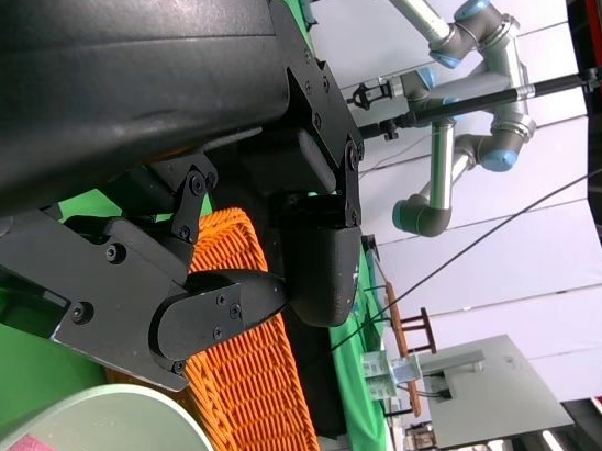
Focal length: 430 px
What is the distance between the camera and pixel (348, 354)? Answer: 0.89 metres
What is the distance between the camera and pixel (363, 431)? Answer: 0.88 metres
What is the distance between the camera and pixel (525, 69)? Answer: 1.52 metres
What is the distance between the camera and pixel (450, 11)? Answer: 1.66 metres
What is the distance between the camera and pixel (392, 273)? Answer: 2.04 metres
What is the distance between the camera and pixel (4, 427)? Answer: 0.14 metres
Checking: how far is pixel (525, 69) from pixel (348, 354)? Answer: 1.24 metres
